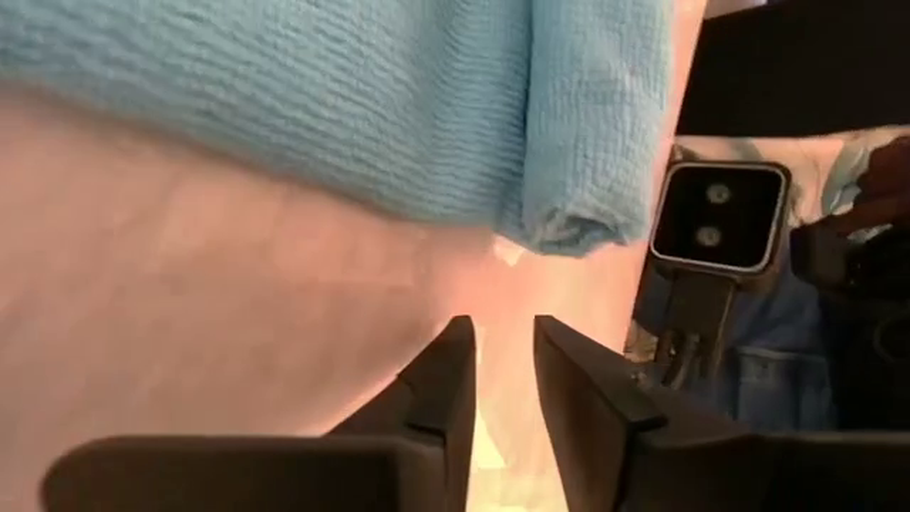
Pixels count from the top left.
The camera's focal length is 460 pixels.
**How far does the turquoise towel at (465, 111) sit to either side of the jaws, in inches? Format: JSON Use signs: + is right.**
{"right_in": -0.3}

